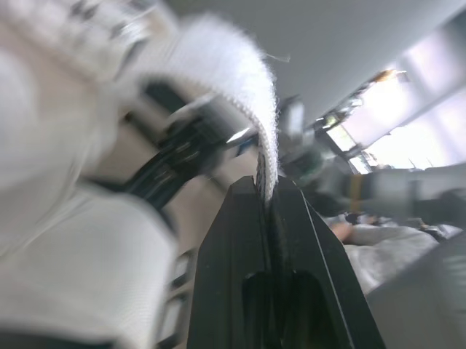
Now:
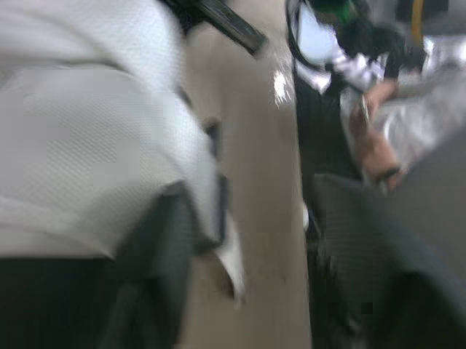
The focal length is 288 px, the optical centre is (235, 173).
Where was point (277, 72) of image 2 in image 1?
hidden
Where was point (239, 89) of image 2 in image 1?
hidden
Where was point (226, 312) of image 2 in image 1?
out of view
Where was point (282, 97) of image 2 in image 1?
hidden
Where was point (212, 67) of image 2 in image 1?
[197, 200]
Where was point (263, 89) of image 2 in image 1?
hidden
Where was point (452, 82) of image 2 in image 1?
[397, 237]
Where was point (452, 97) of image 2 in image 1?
[397, 251]
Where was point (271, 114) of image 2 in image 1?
hidden
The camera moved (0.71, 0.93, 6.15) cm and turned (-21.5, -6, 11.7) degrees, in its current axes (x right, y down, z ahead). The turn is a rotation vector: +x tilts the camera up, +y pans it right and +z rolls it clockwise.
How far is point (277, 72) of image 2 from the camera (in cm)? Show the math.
Match in image 1: hidden, so can't triangulate
Estimated depth ≈ 34.1 cm
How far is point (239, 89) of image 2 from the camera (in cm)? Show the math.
Match in image 1: hidden, so can't triangulate
Estimated depth ≈ 27.6 cm
